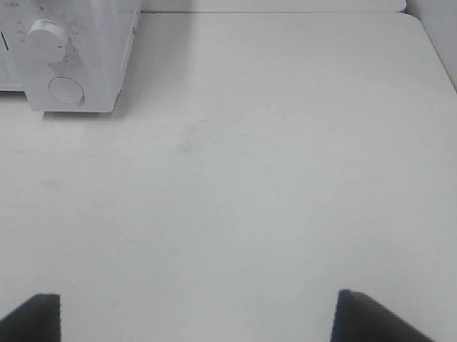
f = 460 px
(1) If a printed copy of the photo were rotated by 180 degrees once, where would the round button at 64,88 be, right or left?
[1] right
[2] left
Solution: [1]
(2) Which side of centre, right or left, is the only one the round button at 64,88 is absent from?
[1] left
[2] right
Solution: [2]
